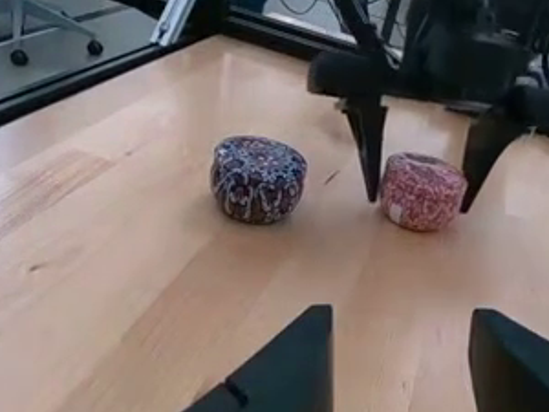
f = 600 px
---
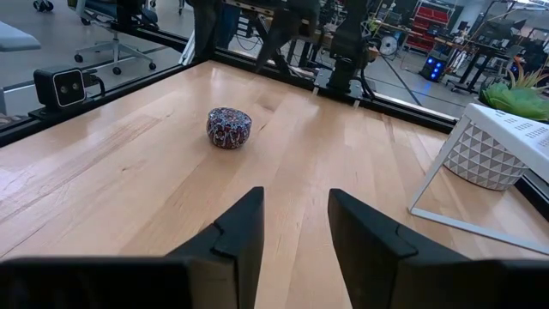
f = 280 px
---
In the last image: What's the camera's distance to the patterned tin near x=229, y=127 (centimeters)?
37.0 cm
